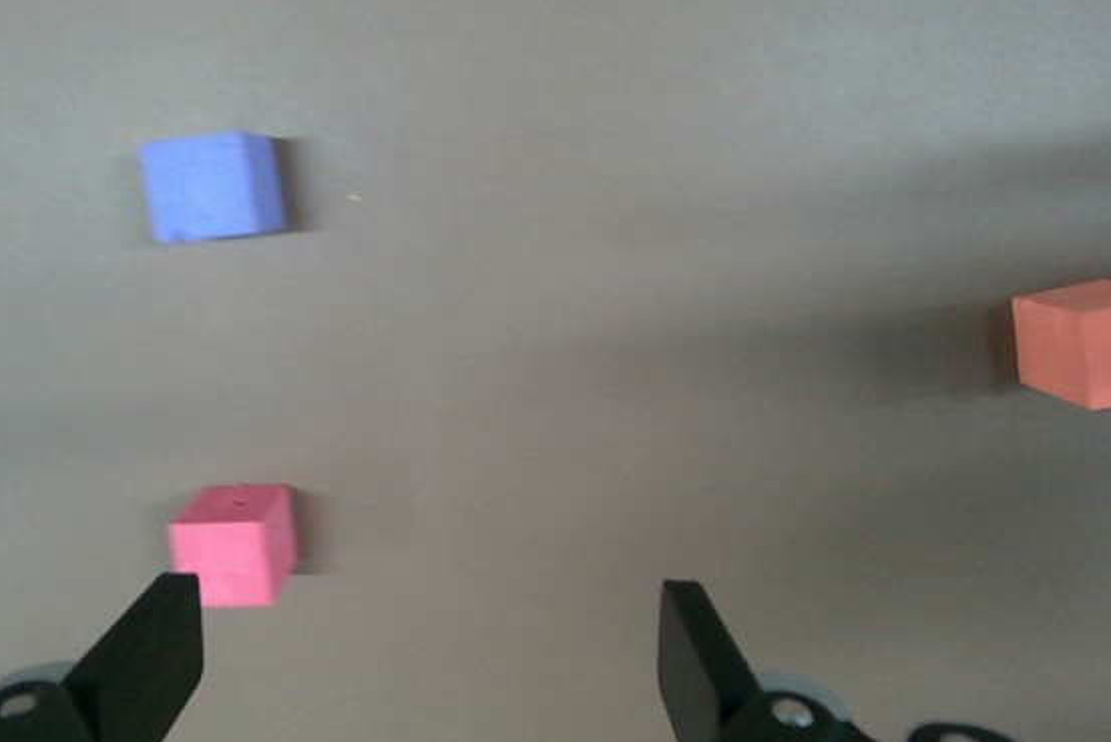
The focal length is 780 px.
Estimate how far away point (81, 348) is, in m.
0.532
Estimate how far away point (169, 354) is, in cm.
53.1
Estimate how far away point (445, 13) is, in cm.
48.2
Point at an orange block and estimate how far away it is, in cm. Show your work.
Pixel: (1065, 328)
Edges: (1064, 288), (1064, 399)
Apparent size = 399 − 288 = 111 px
Physical size ≈ 6.9 cm
Depth = focal length × physical size ÷ apparent size = 780 × 6.9 ÷ 111 = 48.5 cm
